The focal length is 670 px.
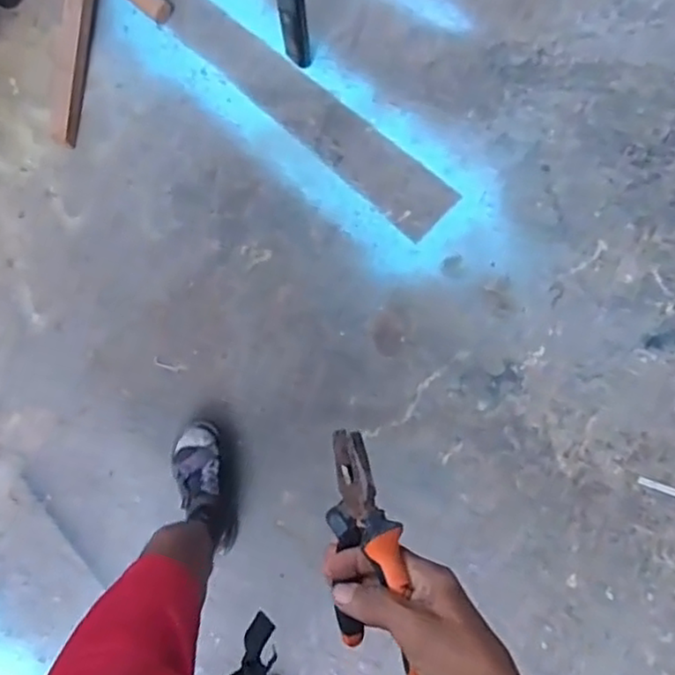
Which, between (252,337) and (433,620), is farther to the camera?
(252,337)

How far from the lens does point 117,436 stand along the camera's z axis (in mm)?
1227

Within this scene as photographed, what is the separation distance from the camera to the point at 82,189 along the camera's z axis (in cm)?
131.4

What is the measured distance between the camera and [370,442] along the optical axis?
126.1 cm

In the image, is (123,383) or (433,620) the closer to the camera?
(433,620)

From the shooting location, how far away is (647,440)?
4.271ft

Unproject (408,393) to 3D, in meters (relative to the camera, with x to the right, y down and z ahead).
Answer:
(0.126, 0.105, 1.295)

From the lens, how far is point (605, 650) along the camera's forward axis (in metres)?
1.24

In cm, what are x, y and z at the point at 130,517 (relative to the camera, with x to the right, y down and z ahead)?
(-38.4, 33.2, 119.6)

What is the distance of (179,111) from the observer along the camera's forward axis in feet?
4.48

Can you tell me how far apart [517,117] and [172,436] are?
0.93 metres

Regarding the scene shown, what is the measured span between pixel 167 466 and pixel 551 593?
2.356ft

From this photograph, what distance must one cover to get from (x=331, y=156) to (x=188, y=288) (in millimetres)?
398

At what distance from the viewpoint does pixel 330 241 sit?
134.0cm

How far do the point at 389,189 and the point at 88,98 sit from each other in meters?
0.65

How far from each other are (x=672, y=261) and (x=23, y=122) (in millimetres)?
1319

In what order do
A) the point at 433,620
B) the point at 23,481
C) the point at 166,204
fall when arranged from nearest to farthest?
the point at 433,620 → the point at 23,481 → the point at 166,204

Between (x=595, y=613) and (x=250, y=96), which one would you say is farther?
(x=250, y=96)

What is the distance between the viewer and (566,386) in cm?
130.1

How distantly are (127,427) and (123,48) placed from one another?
80.1 cm

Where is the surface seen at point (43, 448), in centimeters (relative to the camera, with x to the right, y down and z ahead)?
(-56.3, 21.2, 121.7)

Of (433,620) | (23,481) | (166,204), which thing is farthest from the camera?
(166,204)

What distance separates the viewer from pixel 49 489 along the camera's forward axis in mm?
1194
